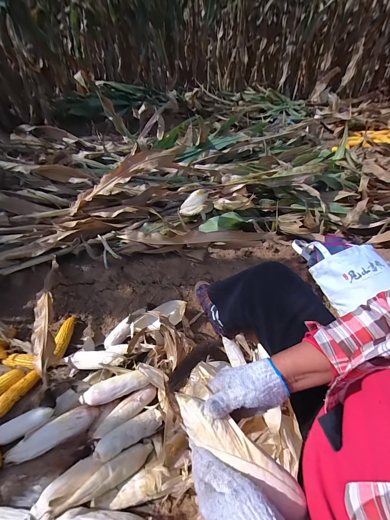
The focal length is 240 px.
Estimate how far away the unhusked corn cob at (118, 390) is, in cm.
67.4
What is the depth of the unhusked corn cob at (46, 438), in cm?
62.1
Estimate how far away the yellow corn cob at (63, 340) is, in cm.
87.7
